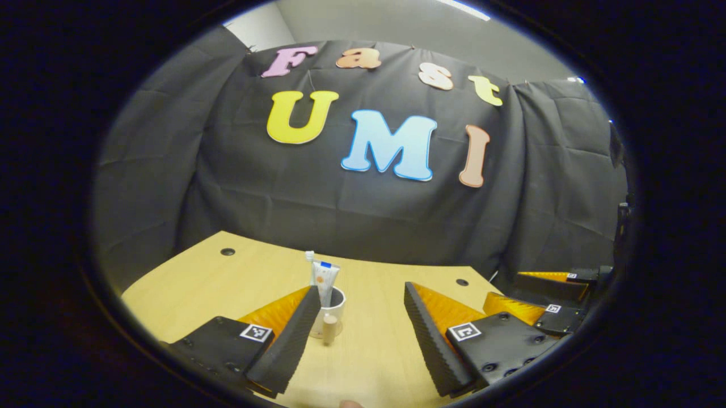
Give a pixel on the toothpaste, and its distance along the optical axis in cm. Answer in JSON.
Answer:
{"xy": [324, 280], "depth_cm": 30.3}

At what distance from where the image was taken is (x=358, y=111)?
0.769m

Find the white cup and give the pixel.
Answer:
[333, 306]

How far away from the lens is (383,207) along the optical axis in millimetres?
837

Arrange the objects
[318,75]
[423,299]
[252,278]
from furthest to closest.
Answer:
[318,75], [252,278], [423,299]

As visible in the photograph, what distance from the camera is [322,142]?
0.782 m

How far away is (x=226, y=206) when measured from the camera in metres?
0.774

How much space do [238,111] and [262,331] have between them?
46.13 inches

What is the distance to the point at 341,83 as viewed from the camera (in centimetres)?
74.2

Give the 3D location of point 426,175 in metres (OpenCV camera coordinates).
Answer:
(0.308, -0.191, 0.824)

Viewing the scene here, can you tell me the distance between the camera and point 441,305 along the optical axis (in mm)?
103

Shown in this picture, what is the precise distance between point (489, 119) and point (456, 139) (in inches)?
14.70

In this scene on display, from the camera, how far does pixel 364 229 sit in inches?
33.19

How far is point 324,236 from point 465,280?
0.689 meters

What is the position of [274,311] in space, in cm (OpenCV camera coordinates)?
(-6.0, 7.8, 9.3)

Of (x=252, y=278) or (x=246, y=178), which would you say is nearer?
(x=252, y=278)

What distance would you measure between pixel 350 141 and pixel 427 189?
1.473 feet

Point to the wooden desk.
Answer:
(204, 277)

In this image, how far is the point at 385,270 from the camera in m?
0.673

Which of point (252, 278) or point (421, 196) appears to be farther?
point (421, 196)
